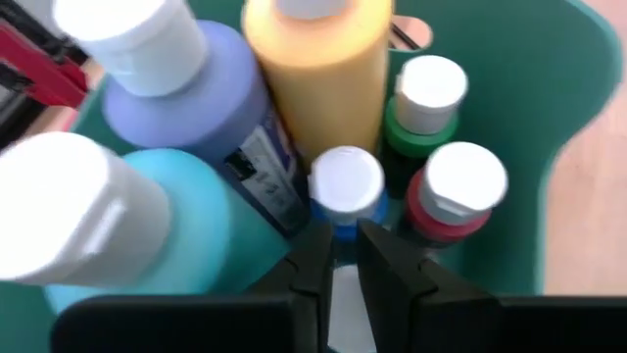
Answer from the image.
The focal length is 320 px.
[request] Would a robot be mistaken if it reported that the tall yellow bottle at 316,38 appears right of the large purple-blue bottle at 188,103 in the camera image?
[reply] no
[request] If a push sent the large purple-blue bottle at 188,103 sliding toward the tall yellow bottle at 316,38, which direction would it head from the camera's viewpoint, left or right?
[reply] right
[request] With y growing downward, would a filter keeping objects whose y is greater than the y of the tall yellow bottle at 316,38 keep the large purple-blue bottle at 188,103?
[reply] yes
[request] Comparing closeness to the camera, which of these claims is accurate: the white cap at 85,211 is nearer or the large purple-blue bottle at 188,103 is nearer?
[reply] the white cap is nearer
